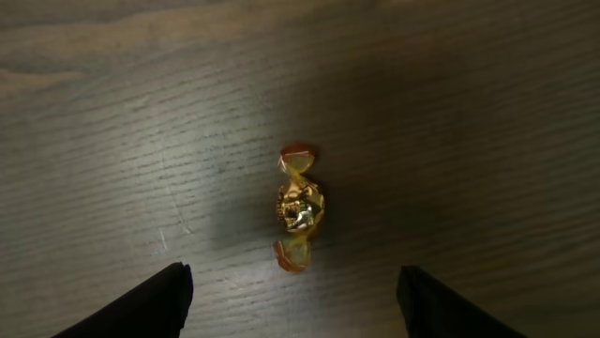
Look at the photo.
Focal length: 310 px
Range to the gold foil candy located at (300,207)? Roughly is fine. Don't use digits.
Thirteen centimetres.

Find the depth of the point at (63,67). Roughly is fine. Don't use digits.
Thirteen centimetres.

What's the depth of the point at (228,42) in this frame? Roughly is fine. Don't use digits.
Thirteen centimetres.

